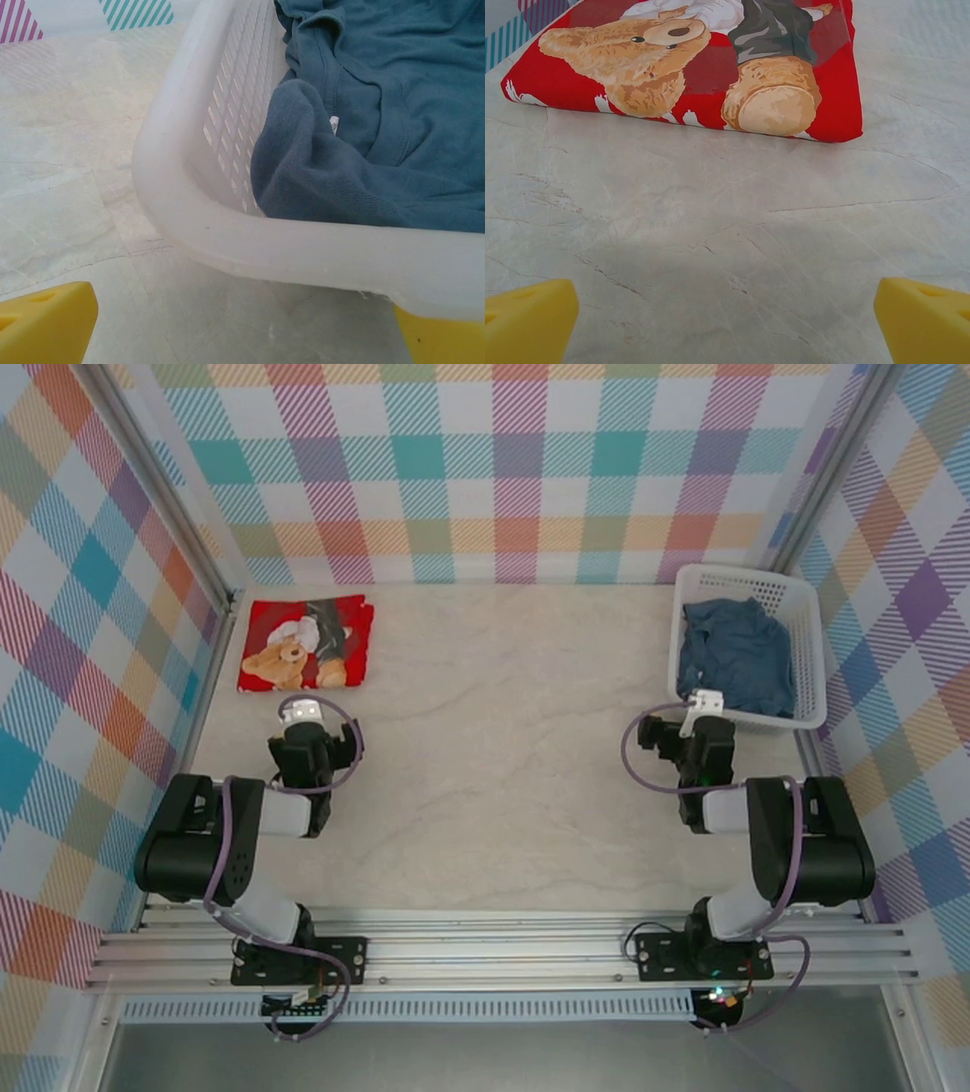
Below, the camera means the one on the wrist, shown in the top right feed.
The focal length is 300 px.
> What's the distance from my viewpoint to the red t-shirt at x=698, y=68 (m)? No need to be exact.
0.20 m
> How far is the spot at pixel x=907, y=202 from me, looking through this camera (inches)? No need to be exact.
7 in
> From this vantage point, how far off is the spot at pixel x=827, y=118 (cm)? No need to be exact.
18 cm
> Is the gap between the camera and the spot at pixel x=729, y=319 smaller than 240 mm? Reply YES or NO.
YES
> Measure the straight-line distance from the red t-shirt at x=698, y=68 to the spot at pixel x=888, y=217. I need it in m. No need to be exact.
0.15 m
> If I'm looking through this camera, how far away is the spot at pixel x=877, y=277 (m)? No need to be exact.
0.14 m
